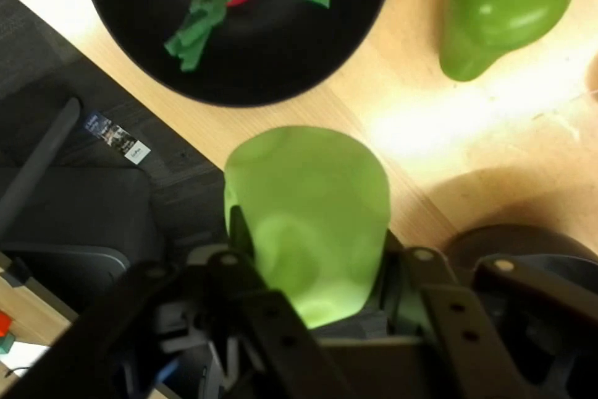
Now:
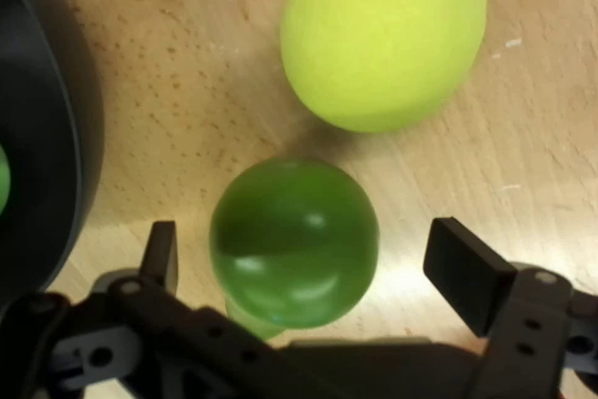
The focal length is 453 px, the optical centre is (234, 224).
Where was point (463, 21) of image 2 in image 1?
out of view
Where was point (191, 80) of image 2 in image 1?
out of view
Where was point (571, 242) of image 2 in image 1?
out of view
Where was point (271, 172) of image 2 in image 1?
out of view
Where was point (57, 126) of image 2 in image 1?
out of view
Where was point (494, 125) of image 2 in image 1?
out of view
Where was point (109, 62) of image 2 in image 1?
out of view
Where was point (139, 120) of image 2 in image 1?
out of view
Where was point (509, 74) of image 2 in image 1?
out of view
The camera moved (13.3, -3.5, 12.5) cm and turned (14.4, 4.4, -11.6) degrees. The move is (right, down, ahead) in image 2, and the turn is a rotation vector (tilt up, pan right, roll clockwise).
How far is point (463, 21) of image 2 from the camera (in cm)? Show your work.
Match in image 1: out of view, so can't triangulate
Depth ≈ 12.0 cm
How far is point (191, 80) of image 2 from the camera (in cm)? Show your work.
Match in image 1: out of view, so can't triangulate
Depth ≈ 18.7 cm
